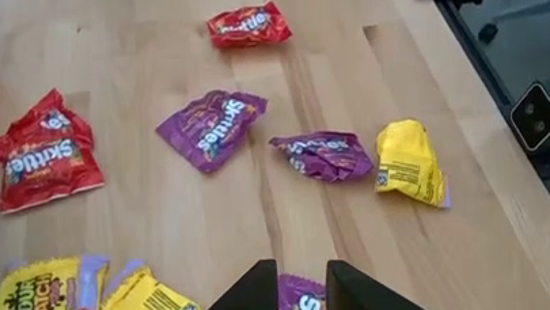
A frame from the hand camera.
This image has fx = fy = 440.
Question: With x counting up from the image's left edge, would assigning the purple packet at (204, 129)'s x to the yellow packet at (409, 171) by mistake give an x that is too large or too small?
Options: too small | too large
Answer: too small

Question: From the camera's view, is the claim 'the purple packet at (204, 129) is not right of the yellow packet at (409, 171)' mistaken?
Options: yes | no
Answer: no

